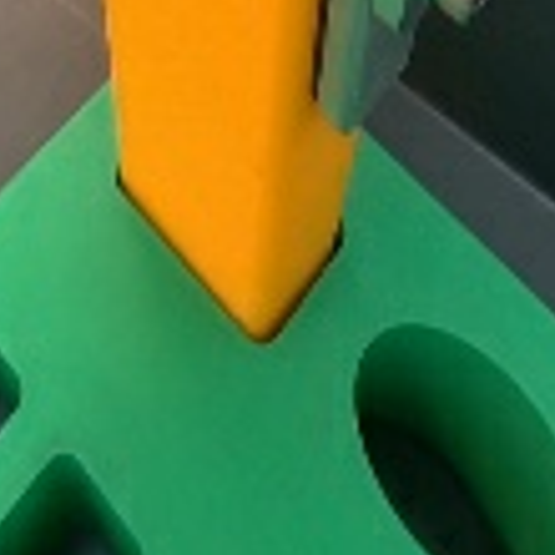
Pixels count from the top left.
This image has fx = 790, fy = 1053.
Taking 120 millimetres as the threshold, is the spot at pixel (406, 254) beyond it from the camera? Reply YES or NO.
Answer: YES
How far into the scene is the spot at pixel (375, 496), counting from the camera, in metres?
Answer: 0.181 metres
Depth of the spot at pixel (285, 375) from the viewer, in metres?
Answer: 0.187 metres
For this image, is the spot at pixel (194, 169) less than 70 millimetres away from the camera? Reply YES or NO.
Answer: NO
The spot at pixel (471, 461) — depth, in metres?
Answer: 0.226 metres
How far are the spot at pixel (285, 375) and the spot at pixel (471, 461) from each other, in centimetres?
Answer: 6.6 centimetres
